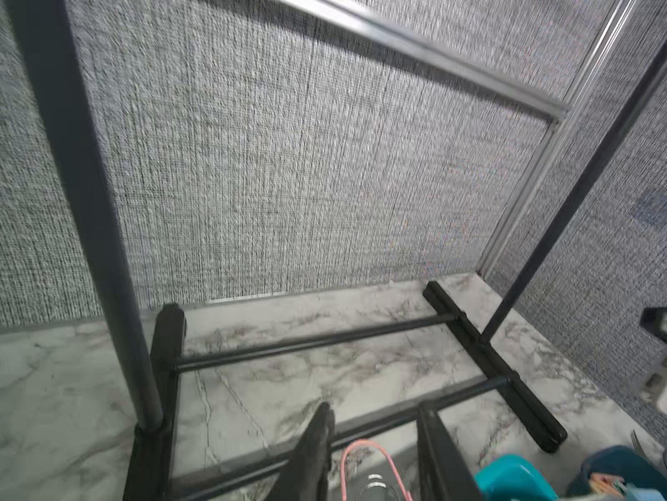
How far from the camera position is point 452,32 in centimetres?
47.1

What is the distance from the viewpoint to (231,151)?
0.470 m

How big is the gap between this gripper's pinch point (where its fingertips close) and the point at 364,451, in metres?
0.351

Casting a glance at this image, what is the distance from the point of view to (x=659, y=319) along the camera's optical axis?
0.520ft

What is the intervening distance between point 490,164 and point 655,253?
38.7 cm

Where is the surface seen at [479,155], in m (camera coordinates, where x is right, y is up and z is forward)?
(0.357, 0.215, 0.644)

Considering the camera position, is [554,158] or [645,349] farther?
[554,158]

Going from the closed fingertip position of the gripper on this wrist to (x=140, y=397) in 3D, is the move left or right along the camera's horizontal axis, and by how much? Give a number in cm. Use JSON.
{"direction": "left", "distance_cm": 19.7}

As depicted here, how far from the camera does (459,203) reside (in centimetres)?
70.3

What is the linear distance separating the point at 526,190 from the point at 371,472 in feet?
2.466

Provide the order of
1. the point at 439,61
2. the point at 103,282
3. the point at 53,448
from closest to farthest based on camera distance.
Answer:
the point at 103,282 < the point at 53,448 < the point at 439,61

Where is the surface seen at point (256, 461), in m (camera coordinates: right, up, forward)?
(-0.092, -0.241, 0.350)

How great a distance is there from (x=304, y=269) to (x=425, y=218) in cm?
32.3

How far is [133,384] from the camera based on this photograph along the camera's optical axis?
11.09 inches

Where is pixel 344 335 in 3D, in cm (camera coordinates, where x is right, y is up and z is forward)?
(2.4, -14.7, 51.7)

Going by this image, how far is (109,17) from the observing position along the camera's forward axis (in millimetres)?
357

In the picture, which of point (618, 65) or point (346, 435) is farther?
point (618, 65)

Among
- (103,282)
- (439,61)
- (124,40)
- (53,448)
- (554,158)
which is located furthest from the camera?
(554,158)

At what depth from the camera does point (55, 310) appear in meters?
0.470

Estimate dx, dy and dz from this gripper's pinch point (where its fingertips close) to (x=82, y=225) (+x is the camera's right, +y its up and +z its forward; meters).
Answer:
(-0.164, 0.066, 0.100)

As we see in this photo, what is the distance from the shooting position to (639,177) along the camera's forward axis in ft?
1.741

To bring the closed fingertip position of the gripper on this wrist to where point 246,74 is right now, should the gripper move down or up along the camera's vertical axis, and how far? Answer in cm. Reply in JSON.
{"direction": "up", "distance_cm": 28.6}

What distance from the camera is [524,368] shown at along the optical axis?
54.4 cm

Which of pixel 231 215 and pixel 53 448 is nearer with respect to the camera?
pixel 53 448

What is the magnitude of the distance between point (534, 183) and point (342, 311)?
0.622m

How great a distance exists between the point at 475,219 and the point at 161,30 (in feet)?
2.431

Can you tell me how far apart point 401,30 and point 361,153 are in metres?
0.190
